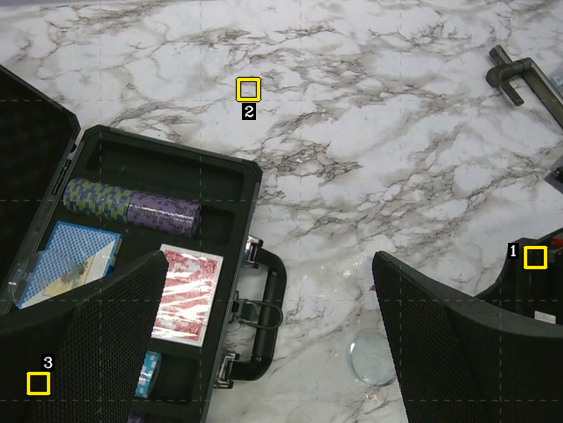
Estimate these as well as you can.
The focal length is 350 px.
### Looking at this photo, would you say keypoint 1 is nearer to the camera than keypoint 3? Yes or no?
no

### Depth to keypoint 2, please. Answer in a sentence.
Keypoint 2 sits 50.7 cm from the camera.

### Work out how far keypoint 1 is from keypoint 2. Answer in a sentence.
As the crow flies, keypoint 1 to keypoint 2 is 41.1 cm.

